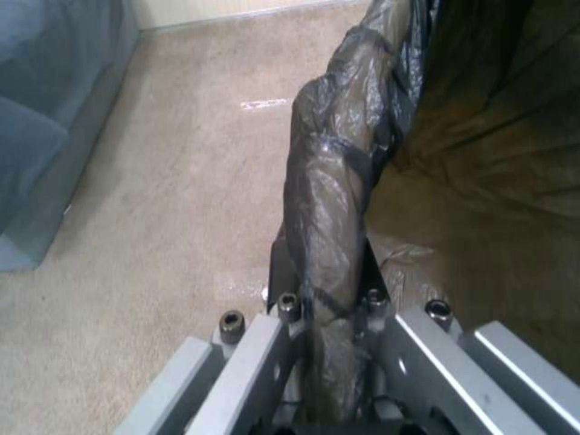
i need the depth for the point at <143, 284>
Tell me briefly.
544 mm or so.

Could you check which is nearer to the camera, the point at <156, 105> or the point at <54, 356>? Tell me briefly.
Closer: the point at <54, 356>

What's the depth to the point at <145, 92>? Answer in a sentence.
I'd say 843 mm.

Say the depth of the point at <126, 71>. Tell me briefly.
907 mm from the camera.

